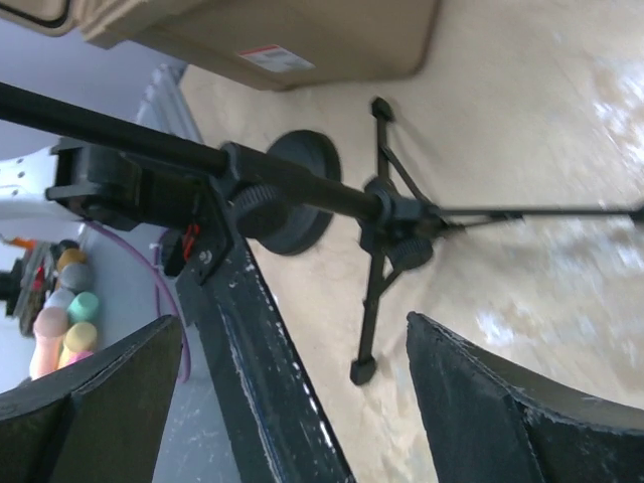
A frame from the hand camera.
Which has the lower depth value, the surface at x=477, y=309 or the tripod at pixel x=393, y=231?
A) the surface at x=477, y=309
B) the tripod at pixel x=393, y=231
B
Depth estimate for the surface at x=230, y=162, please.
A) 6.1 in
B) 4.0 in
A
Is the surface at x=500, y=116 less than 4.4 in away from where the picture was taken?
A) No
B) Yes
A
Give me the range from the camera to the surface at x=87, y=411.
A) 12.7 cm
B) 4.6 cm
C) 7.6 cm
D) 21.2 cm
C
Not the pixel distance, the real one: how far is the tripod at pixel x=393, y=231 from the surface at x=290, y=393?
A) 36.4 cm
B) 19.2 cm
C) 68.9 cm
B
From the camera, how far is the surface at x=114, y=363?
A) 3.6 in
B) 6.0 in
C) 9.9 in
A
